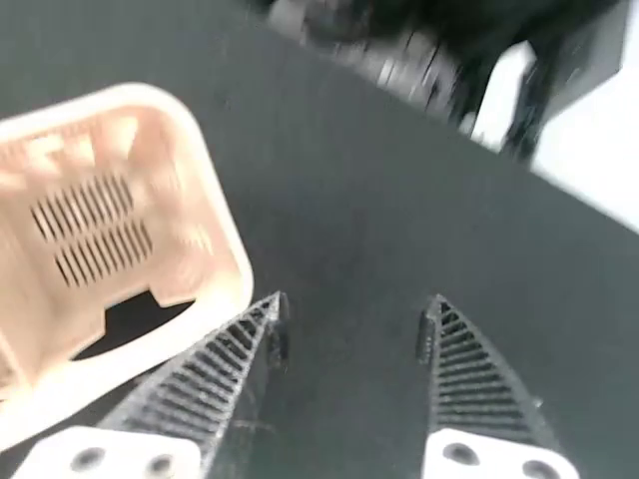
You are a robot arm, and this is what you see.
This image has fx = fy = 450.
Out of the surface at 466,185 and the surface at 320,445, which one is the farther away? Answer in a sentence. The surface at 466,185 sits farther back.
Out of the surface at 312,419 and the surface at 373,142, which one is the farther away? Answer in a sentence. The surface at 373,142 sits farther back.
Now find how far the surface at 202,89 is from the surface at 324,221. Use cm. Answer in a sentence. The distance is about 13.0 centimetres.
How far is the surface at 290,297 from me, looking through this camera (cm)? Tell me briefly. 30.0 centimetres.
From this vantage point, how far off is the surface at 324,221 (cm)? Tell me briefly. Estimated at 31.9 centimetres.
